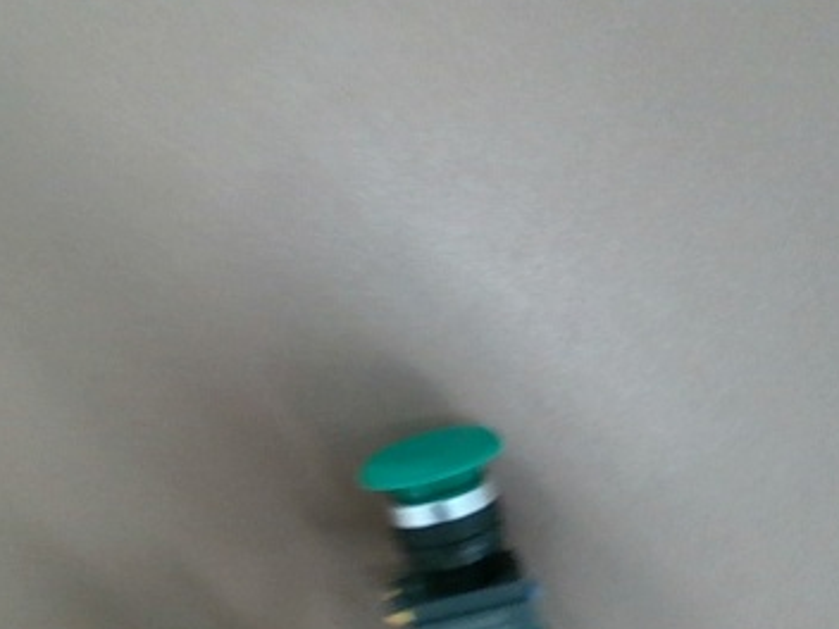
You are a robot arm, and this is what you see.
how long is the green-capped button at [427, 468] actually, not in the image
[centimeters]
3.7 cm.
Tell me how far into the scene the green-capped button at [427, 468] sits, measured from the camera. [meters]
0.234 m.
